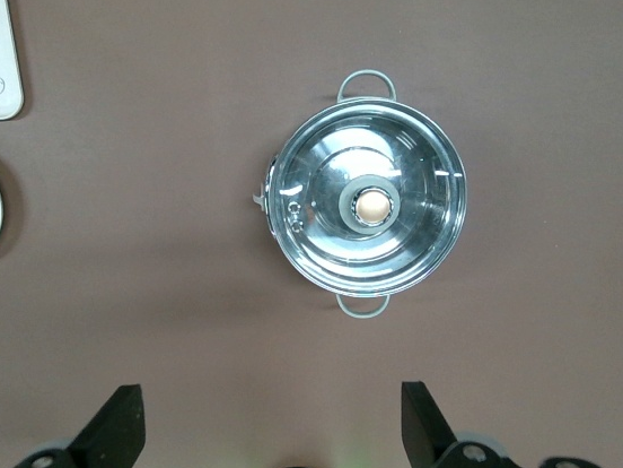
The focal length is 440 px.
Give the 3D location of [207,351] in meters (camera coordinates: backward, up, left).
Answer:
(-0.701, -0.189, 0.169)

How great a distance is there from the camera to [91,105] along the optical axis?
0.64 m

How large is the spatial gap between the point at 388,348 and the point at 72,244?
0.53m

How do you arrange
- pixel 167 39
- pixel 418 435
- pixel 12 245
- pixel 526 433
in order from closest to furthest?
pixel 418 435, pixel 167 39, pixel 12 245, pixel 526 433

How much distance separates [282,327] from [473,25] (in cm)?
52.9

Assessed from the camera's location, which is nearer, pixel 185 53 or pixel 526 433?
pixel 185 53

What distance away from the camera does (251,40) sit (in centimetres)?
62.2

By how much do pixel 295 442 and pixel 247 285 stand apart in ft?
0.92

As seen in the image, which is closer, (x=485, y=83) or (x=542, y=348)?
(x=485, y=83)

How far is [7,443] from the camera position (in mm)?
726

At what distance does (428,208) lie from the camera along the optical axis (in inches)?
22.89

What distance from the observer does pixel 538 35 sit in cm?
62.4

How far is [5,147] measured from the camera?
644mm

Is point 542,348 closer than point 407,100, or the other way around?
point 407,100

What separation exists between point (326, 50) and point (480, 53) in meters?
0.22

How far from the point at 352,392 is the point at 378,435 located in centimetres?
8.9

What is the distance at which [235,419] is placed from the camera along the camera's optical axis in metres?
0.72

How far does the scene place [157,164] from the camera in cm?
65.1

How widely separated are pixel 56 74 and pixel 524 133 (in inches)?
27.32

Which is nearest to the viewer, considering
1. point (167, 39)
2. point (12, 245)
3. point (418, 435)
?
point (418, 435)

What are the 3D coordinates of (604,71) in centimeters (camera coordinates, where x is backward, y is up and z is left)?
(-63.3, 23.4, -42.2)

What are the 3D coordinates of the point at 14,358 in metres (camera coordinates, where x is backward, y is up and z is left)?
(-0.701, -0.205, 0.489)

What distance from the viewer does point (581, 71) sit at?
2.075 ft
